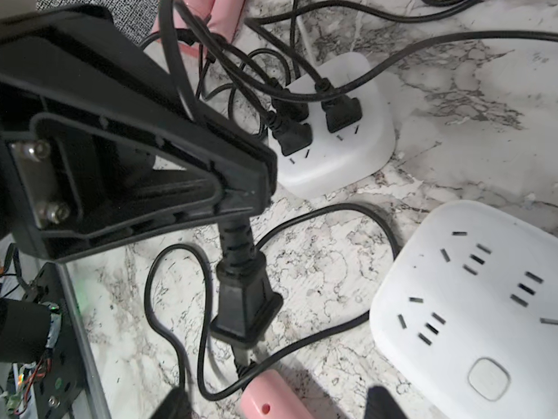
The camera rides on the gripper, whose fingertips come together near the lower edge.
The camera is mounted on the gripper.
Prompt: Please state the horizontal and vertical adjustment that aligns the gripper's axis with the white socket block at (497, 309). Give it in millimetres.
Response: The gripper should go 108 millimeters right and 43 millimeters down.

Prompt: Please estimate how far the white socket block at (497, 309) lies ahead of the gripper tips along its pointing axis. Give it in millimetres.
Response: About 84 millimeters along the axis.

